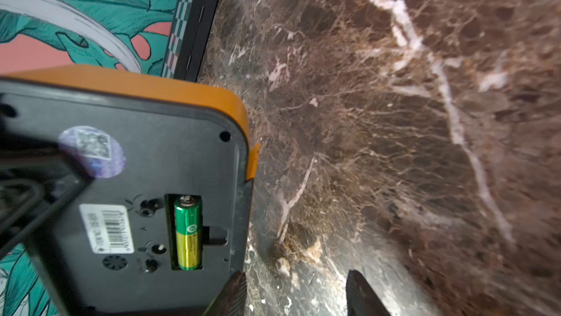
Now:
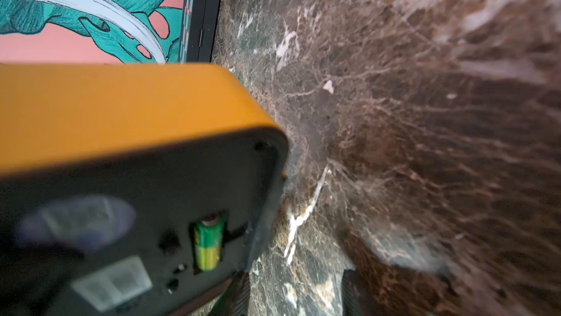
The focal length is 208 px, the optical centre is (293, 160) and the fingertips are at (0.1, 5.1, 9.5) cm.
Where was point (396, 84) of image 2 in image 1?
[359, 99]
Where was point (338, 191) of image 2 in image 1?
[323, 173]
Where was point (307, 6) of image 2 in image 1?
[295, 46]
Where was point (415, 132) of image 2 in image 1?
[371, 127]
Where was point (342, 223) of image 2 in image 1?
[326, 196]
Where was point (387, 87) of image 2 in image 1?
[354, 101]
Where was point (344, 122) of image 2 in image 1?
[326, 125]
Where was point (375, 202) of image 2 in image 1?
[349, 175]
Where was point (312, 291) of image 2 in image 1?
[304, 255]
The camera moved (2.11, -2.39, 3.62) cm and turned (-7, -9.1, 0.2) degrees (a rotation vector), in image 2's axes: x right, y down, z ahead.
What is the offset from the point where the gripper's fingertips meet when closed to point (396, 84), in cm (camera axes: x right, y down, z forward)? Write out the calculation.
Match in image 1: (359, 99)
Lens distortion: small, but non-square pixels can throw off triangulation
Depth by eye ≈ 8.3 cm
Right of the camera ≈ 4.1 cm
Down from the camera ≈ -2.8 cm
Offset = (right, down, depth) − fingertips = (4.1, -2.8, 8.3) − (0.1, 5.1, 9.5) = (4.0, -7.9, -1.2) cm
Between the fingers? no
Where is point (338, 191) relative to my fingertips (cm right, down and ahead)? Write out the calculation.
Match in image 1: (323, 173)
Lens distortion: small
Without the rotation = (323, 173) rotated by (7, 9.1, -0.2) degrees = (358, 147)
Shift in y = 147 − 191 = -44 px
Pixels from centre = 147 − 160 = -13 px
Depth = (focal length × move down − pixels from centre × move ahead) ÷ shift = (208 × (-2.39) − (-13) × 3.62) ÷ (-44) = (-497.12 − (-47.06)) ÷ (-44) = -450.06 ÷ (-44) = 10.2 cm
Right of the camera = (x − centre x) × depth ÷ focal length = (338 − 293) × 10.2 ÷ 208 = 2.2 cm
Down from the camera = (y − centre y) × depth ÷ focal length = (191 − 160) × 10.2 ÷ 208 = 1.5 cm
Offset = (right, down, depth) − fingertips = (2.2, 1.5, 10.2) − (0.1, 5.1, 9.5) = (2.1, -3.6, 0.7) cm
Between the fingers? no
